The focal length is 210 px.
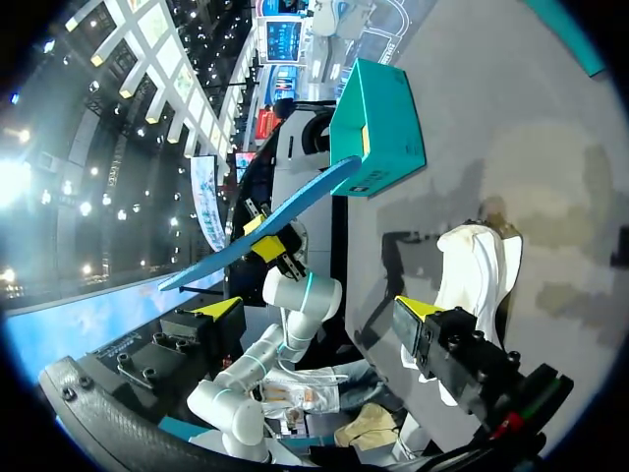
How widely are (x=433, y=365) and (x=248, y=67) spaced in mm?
9798

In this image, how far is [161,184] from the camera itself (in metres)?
5.037

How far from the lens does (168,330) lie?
61 millimetres

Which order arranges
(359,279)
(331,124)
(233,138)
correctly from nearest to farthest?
(331,124) → (359,279) → (233,138)

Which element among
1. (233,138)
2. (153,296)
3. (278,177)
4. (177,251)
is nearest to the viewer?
(278,177)

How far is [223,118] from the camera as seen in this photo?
6.625 m

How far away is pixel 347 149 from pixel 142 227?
6325 millimetres

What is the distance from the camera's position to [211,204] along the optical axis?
6376 millimetres

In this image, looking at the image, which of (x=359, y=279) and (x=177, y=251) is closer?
(x=359, y=279)

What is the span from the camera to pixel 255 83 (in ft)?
21.767

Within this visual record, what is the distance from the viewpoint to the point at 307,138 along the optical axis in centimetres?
270.3

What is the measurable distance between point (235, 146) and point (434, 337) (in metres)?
8.044

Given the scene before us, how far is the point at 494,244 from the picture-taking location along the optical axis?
0.177 metres

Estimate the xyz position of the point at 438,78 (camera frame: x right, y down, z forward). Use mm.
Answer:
(253, -314, 303)

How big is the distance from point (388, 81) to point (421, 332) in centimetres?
54.4

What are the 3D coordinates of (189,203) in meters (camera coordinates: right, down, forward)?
(-4.598, -0.841, 6.334)

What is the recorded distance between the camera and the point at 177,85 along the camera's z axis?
454.9 cm

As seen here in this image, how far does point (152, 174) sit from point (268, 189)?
486.9cm

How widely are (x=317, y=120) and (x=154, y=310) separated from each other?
663.7 cm

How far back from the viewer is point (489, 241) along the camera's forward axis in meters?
0.179

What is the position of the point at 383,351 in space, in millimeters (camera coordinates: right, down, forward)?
(200, 386, 541)

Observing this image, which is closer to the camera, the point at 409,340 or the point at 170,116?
the point at 409,340

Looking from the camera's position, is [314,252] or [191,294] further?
[191,294]
